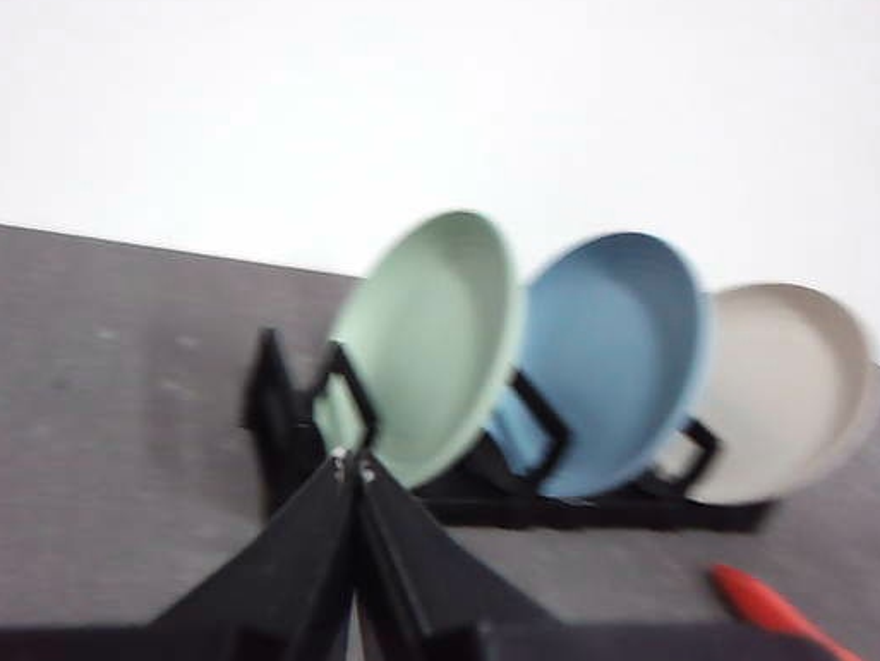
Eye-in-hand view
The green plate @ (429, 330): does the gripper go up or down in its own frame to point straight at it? Move down.
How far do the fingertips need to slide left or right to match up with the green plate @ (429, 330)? That's 5.4 centimeters to the right.
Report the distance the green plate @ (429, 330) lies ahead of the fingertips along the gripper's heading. 38.9 centimeters more.
